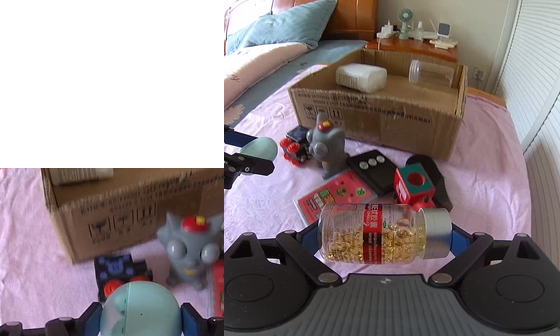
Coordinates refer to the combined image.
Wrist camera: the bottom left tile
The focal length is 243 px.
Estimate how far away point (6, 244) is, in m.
0.26
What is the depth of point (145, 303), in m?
0.13
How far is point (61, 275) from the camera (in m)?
0.24
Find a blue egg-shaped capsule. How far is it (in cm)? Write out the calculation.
Pixel: (140, 324)
Endpoints: (100, 324), (181, 324)
Apparent span = 181 - 100 = 81 px
Actual span ≈ 4.6 cm
Distance from the camera = focal length × actual span / apparent span = 243 × 4.6 / 81 = 13.8 cm
